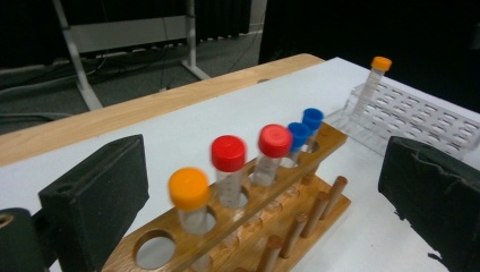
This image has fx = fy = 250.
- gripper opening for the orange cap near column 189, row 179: 2 cm
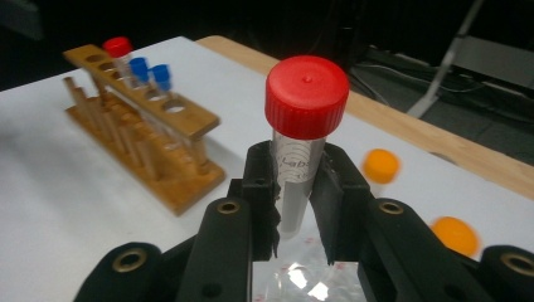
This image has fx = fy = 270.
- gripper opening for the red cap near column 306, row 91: 2 cm
